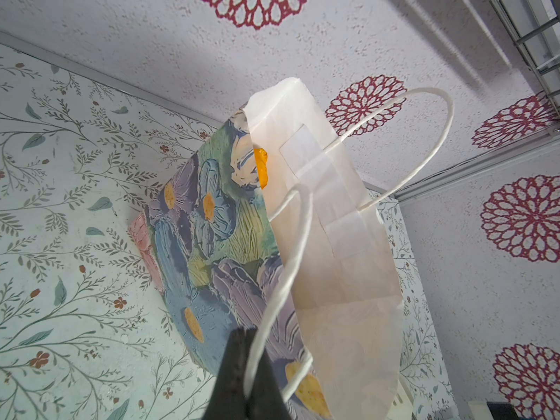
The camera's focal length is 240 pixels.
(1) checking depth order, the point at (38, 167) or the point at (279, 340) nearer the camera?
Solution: point at (279, 340)
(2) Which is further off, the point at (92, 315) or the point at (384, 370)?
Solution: point at (92, 315)
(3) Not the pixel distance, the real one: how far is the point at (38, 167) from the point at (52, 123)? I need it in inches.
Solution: 2.8
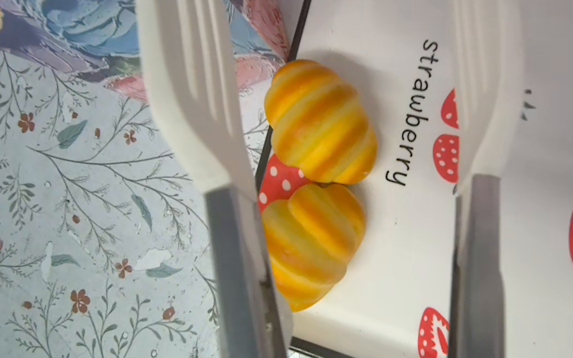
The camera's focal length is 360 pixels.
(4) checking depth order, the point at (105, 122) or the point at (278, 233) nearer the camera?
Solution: point at (278, 233)
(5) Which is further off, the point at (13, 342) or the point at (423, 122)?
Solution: point at (13, 342)
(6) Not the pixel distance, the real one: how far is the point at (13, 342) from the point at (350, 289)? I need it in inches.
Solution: 11.6
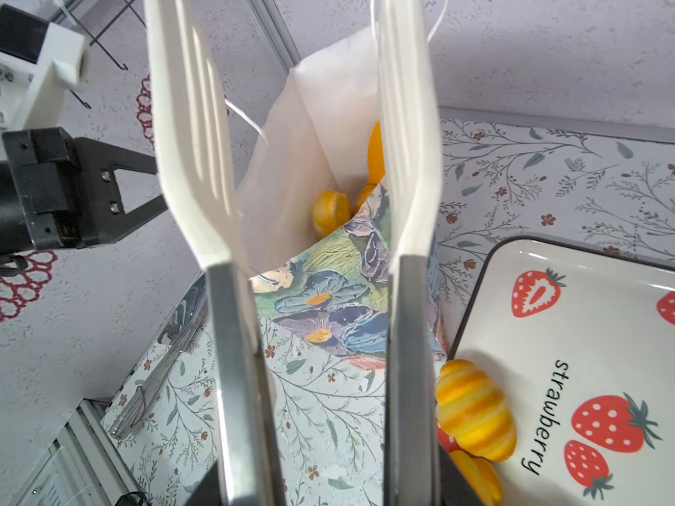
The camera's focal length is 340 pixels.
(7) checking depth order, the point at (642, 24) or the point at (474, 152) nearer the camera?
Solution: point at (642, 24)
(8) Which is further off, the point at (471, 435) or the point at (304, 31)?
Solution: point at (304, 31)
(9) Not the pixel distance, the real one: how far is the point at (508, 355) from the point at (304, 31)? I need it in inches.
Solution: 25.2
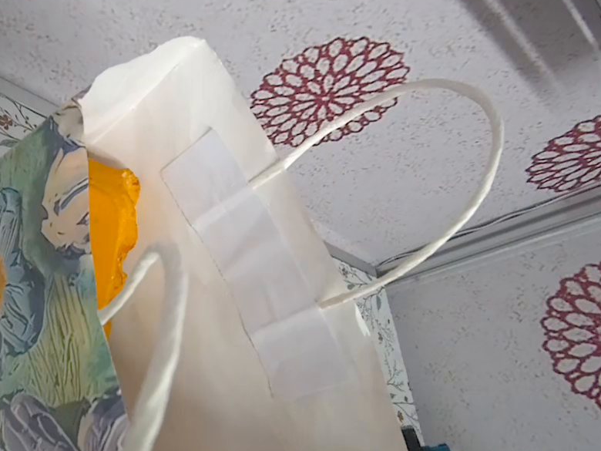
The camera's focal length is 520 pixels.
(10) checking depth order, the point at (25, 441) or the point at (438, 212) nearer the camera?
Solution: point at (25, 441)
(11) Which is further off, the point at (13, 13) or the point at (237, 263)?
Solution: point at (13, 13)
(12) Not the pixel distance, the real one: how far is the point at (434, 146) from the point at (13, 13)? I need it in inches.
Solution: 22.1
